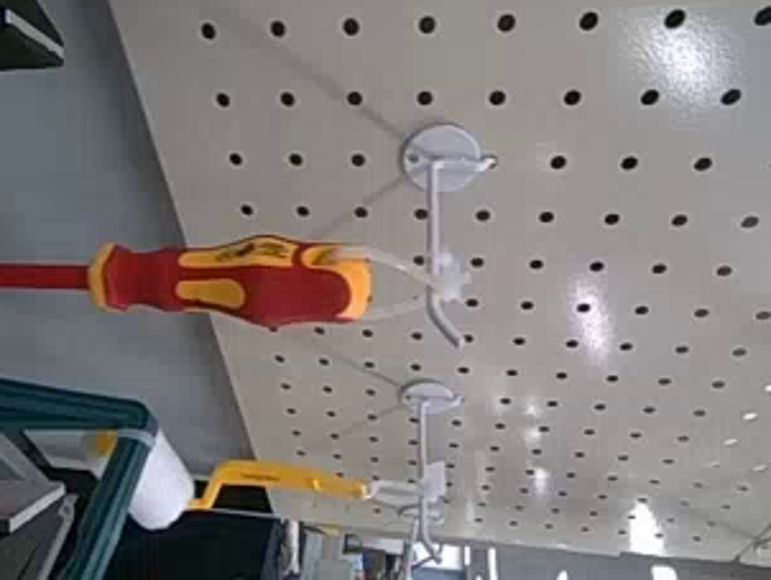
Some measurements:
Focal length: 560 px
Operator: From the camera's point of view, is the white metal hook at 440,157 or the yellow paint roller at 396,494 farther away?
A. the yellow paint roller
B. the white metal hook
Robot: A
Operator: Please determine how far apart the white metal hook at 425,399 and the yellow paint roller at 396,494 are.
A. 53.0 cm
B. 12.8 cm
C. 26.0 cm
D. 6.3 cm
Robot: D
